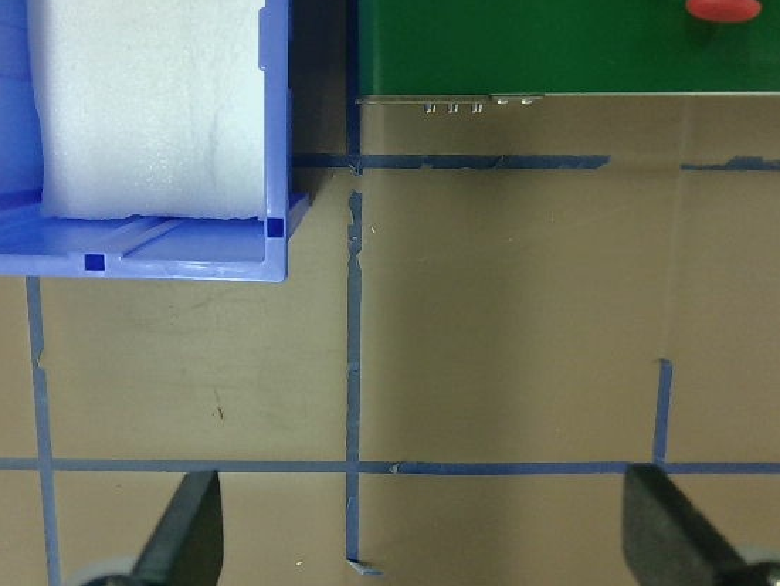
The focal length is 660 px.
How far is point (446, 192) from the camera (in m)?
0.484
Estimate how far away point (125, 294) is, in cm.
49.7
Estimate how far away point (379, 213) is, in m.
0.487
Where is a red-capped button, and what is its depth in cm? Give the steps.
Position in the image: (719, 3)
Edges: (687, 4), (760, 4)
Apparent size = 760 - 687 = 73 px
True size: about 4.1 cm
Depth = focal length * true size / apparent size = 660 * 4.1 / 73 = 37.1 cm
